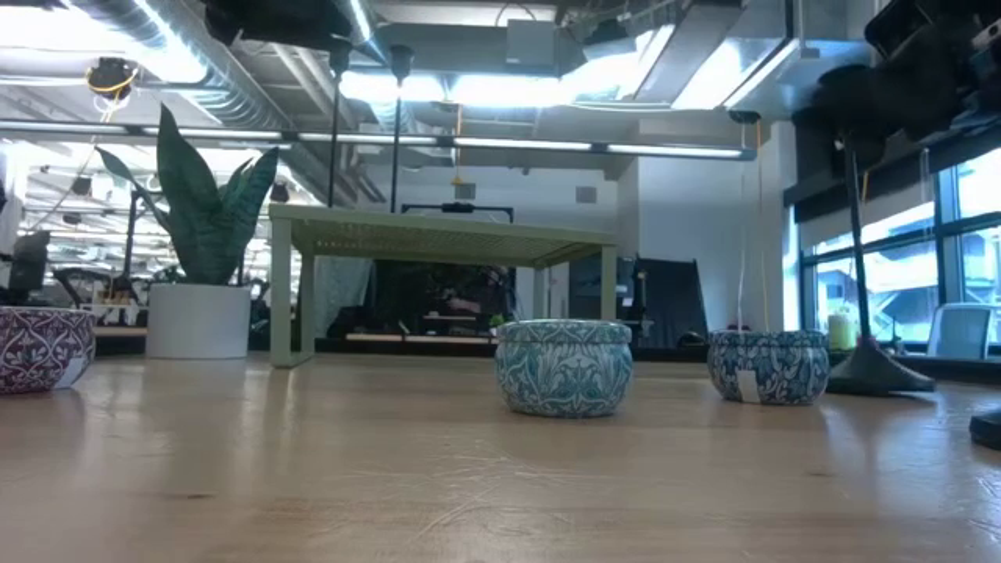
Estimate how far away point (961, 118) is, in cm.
36.7
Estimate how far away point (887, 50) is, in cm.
41.2
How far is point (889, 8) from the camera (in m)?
0.398
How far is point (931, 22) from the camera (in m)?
0.372
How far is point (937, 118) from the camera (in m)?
0.376
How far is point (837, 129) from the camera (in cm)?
39.2
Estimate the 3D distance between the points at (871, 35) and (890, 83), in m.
0.090
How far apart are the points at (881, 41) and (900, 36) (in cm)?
1.6
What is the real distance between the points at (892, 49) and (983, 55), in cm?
8.6
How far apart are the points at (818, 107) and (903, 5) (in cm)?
11.3
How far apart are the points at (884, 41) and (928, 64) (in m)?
0.084
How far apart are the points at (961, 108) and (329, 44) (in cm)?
49.5
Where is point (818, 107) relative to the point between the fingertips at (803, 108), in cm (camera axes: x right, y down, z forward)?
0.3, 0.4, -1.4
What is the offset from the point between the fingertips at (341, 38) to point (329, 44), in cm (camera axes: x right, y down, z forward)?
-1.6, -0.1, 1.5
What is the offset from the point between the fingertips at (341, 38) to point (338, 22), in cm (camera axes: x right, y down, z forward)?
0.6, 0.1, -2.9
